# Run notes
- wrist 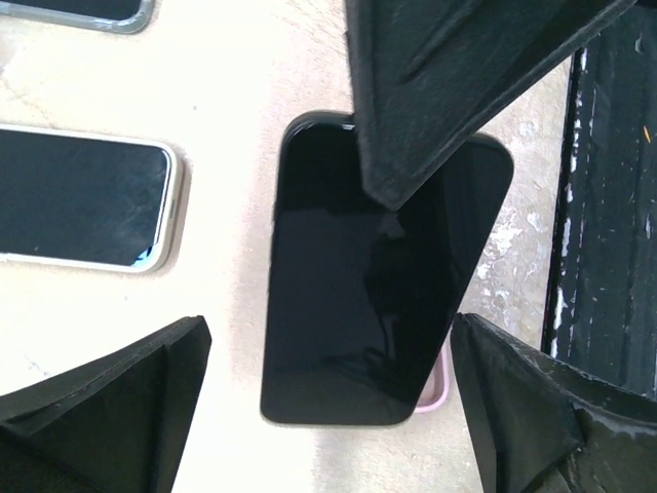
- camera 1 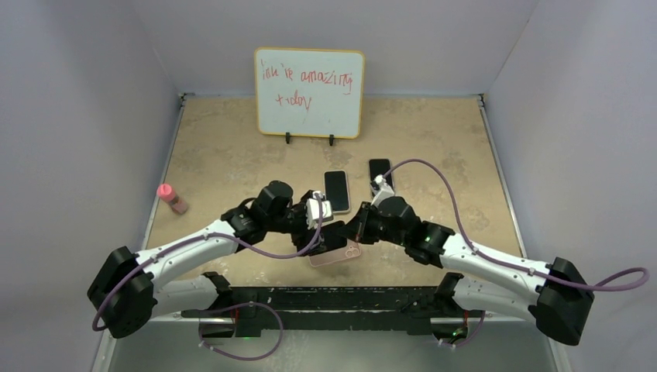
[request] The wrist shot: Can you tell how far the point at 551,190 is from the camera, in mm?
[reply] Around 257 mm
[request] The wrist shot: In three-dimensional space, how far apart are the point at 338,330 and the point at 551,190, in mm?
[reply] Around 175 mm
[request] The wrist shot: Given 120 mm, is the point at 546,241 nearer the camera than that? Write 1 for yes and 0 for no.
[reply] 0
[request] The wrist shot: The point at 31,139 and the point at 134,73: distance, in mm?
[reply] Around 69 mm
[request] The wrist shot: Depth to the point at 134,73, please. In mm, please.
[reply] Around 275 mm
